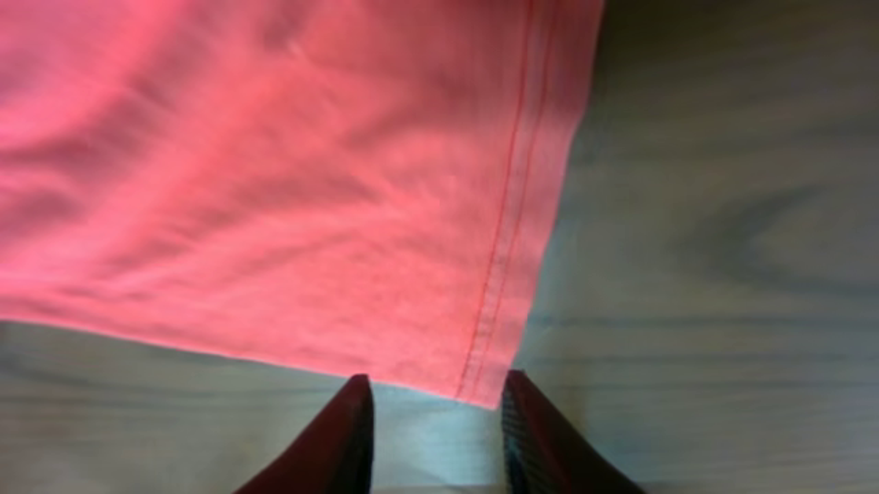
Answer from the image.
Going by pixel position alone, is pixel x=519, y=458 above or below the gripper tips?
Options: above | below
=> below
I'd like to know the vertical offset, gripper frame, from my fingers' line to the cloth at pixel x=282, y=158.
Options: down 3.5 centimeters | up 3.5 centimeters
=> up 3.5 centimeters
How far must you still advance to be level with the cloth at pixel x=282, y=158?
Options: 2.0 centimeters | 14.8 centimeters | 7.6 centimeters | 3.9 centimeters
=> 7.6 centimeters
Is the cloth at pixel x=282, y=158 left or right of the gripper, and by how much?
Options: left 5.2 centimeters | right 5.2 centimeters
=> left 5.2 centimeters
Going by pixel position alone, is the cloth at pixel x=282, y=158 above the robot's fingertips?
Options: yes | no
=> yes
